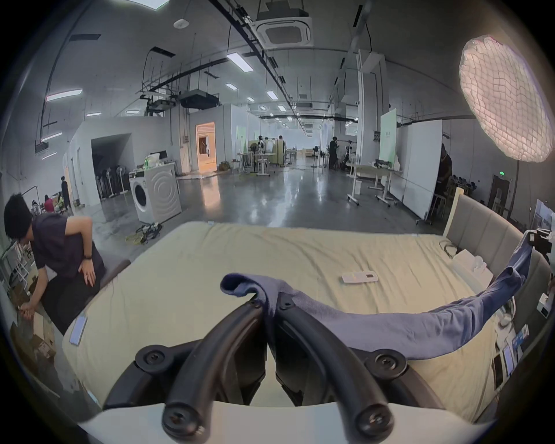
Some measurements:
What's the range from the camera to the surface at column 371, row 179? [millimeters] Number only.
5097

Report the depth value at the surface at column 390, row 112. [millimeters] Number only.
2693

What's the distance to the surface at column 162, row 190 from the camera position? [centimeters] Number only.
198

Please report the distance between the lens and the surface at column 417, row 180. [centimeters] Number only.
233

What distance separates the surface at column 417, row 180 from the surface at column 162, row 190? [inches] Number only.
173

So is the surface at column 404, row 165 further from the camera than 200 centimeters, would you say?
yes

